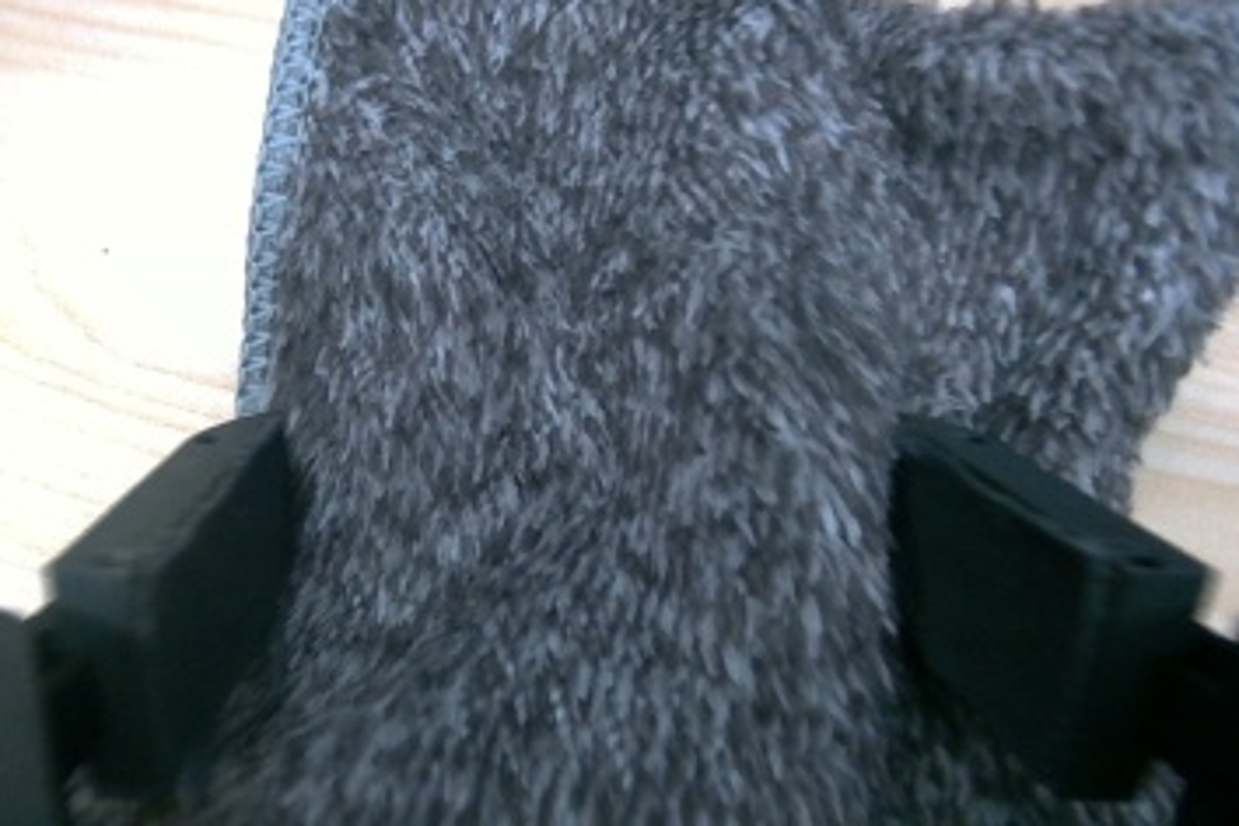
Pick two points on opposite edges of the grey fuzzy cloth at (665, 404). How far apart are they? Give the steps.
True span ≈ 11.1 cm
Opposite edges: (243, 404), (1167, 404)
Apparent span = 1167 − 243 = 924 px
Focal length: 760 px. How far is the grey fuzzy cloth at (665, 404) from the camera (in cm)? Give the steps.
Depth = focal length × true span / apparent span = 760 × 11.1 / 924 = 9.1 cm
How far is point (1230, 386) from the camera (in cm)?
11.2
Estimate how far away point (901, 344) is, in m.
0.092
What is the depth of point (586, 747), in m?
0.074
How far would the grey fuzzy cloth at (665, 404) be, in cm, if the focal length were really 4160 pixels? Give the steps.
Depth = focal length × true span / apparent span = 4160 × 11.1 / 924 = 50.0 cm
